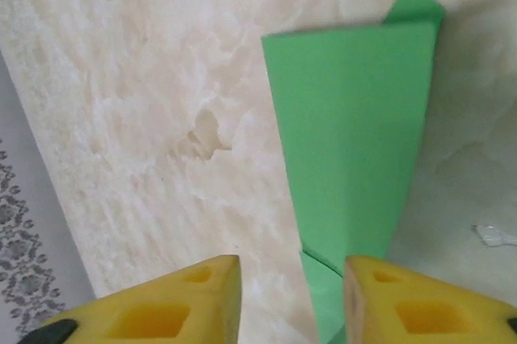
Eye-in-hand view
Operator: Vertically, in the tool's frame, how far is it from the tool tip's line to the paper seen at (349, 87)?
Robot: Up by 1.7 cm
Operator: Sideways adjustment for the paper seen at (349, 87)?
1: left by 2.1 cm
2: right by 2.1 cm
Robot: 2
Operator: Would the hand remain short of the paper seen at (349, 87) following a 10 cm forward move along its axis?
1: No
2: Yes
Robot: 1
